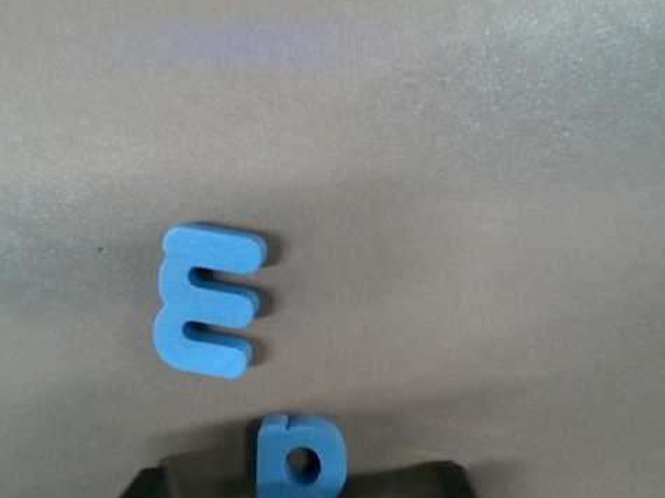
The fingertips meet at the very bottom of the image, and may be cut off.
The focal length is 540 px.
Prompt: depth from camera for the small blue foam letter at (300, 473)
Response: Roughly 0.146 metres.

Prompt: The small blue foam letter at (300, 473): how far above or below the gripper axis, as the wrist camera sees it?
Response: Up: 0.010 metres.

